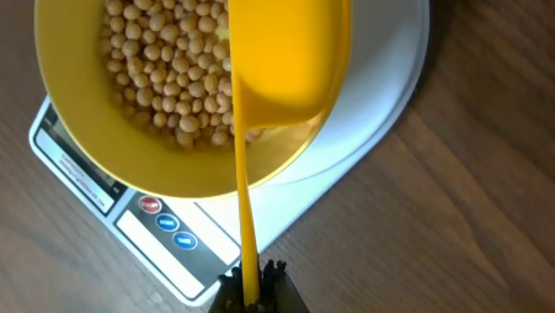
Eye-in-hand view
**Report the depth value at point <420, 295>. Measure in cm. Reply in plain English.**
The estimated depth of point <420, 295> from the camera is 22.0 cm.

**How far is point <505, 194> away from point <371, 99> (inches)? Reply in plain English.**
From point <505, 194> to point <371, 99> it is 3.5 in.

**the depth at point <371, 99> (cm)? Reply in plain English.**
In camera coordinates, point <371, 99> has a depth of 17.0 cm.

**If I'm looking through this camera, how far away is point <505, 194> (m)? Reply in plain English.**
The range from the camera to point <505, 194> is 0.203 m.

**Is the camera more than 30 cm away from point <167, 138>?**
no

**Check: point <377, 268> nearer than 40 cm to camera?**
yes

